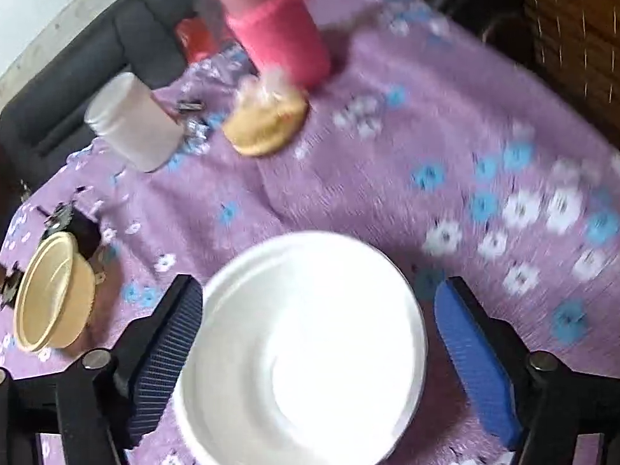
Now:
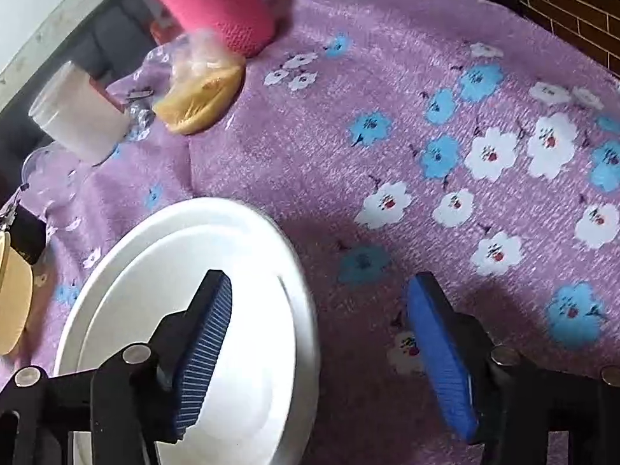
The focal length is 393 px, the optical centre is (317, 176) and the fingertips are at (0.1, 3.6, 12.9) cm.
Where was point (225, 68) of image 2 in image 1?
[292, 102]
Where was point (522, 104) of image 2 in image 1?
[546, 176]
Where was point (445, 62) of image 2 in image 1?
[493, 133]
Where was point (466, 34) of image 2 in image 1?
[507, 109]
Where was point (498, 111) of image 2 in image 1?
[529, 178]
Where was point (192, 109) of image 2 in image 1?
[263, 136]
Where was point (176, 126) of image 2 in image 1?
[246, 149]
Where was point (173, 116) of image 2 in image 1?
[243, 140]
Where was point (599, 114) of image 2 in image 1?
[598, 187]
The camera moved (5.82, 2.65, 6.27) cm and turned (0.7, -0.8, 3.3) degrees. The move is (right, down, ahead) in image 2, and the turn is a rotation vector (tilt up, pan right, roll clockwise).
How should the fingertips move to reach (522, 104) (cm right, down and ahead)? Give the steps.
Match in image 1: (546, 176)
Lens distortion: too large to triangulate
Estimated depth ≈ 15.8 cm
Right of the camera ≈ 9.3 cm
Down from the camera ≈ -3.2 cm
Offset = (right, down, depth) − fingertips = (9.3, -3.2, 15.8) − (0.1, 3.6, 12.9) = (9.2, -6.8, 2.9) cm
If I closed now, would that point be between the fingertips? no
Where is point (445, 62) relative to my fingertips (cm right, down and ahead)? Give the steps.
Match in image 1: (493, 133)
Lens distortion: large, but it has little effect on this depth
With the camera's turn undone = (493, 133) rotated by (-0.7, 0.8, -3.3) degrees = (497, 127)
Disparity in y = 127 − 62 = 65 px
Pixels from centre = 127 − 176 = -49 px
Depth = (focal length × move down − pixels from centre × move ahead) / disparity = (393 × 2.65 − (-49) × 6.27) / 65 = (1041.45 − (-307.23)) / 65 = 1348.68 / 65 = 20.7 cm
Right of the camera ≈ 7.3 cm
Down from the camera ≈ -6.5 cm
Offset = (right, down, depth) − fingertips = (7.3, -6.5, 20.7) − (0.1, 3.6, 12.9) = (7.2, -10.1, 7.8) cm
If I closed now, would that point be between the fingertips? no
